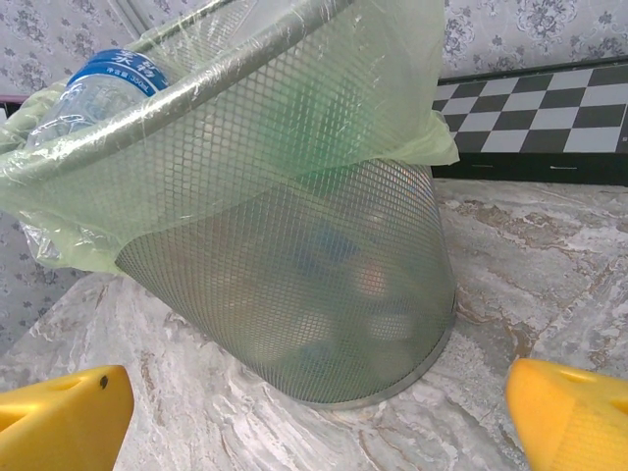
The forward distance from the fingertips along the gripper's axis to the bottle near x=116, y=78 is 0.182 meters.
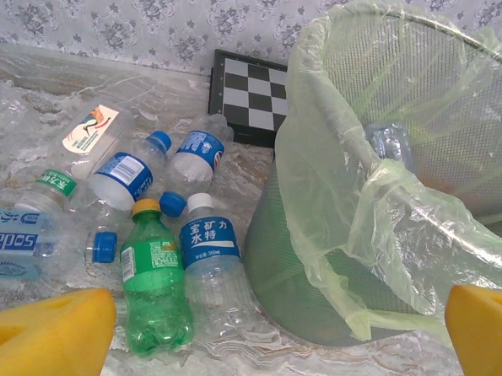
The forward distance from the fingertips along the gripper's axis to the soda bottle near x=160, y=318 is 0.146 meters.
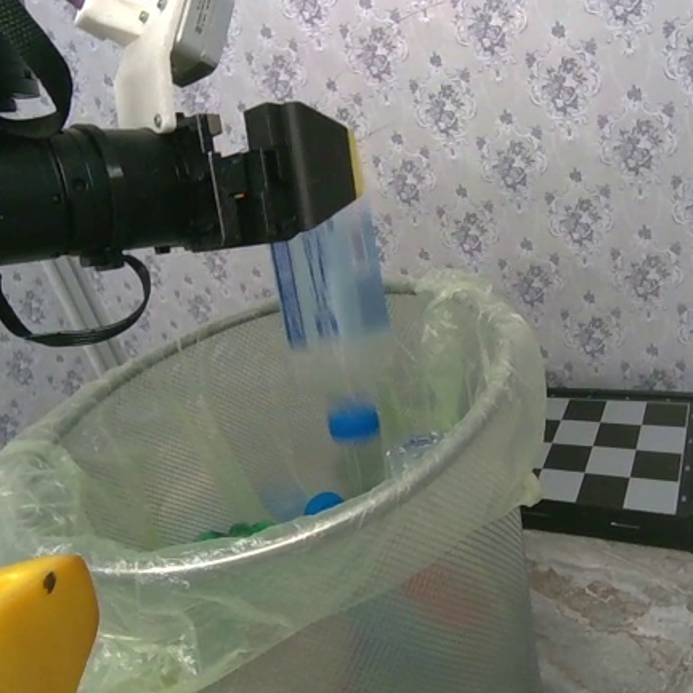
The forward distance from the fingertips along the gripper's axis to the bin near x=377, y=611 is 0.117 meters.
